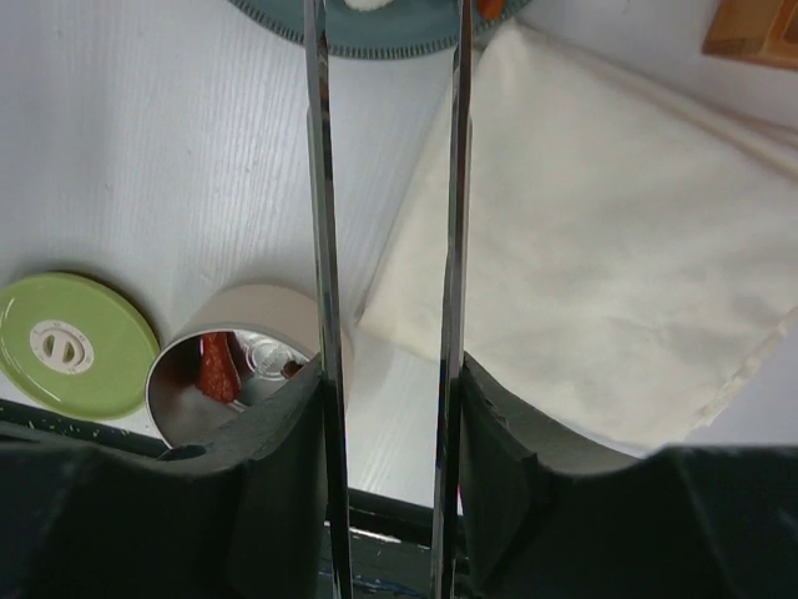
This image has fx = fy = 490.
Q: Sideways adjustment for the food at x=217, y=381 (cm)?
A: 11.6 cm to the left
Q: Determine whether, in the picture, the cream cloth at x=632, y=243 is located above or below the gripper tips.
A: above
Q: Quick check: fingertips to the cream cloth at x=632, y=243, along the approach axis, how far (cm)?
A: 11.5 cm
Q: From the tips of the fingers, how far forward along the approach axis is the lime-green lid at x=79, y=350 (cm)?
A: 10.0 cm
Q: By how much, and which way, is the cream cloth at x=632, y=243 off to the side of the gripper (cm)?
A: 13.4 cm to the right
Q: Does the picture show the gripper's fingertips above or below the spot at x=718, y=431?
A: above
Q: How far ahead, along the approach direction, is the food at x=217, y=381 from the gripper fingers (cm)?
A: 7.8 cm
